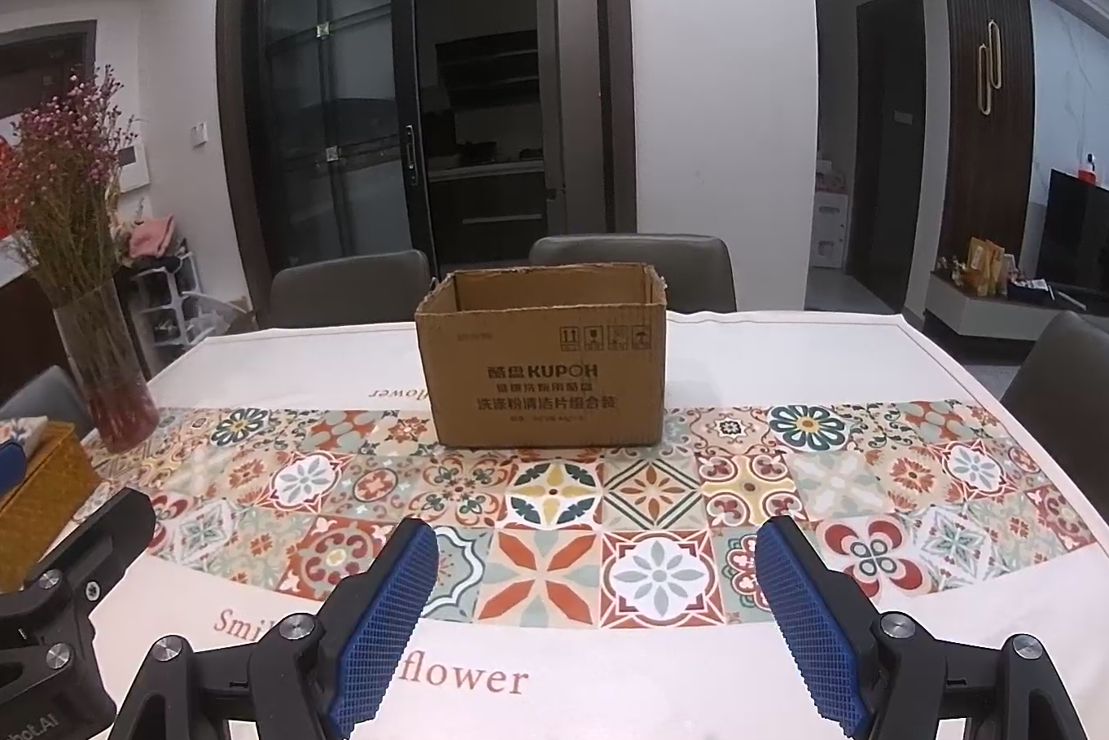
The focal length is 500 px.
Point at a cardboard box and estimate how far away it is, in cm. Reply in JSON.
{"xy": [536, 358], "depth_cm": 45.6}
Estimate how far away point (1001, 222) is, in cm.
202.9
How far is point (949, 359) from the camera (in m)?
0.65
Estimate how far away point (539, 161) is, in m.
3.19
